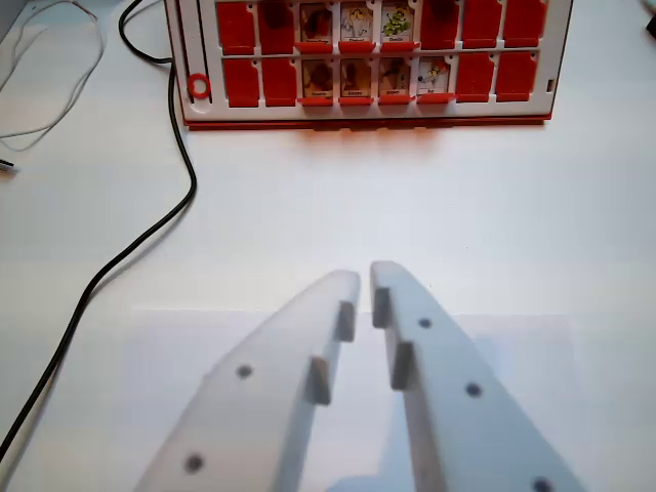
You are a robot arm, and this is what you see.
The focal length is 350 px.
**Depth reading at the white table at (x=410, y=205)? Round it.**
27 cm

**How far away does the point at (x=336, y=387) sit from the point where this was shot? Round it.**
22 cm

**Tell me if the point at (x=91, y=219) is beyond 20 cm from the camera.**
yes

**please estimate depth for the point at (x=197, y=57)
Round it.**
29 cm

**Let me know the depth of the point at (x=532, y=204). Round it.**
27 cm

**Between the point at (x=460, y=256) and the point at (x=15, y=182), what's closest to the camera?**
the point at (x=460, y=256)

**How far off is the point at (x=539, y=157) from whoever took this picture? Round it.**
28 cm

